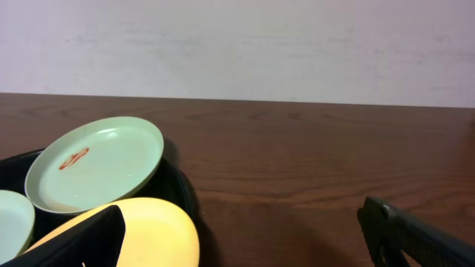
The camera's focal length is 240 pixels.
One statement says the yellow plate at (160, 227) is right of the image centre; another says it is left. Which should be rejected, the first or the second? The first.
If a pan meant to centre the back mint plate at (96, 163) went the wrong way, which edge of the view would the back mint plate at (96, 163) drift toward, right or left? Left.
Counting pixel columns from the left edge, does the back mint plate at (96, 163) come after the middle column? No.
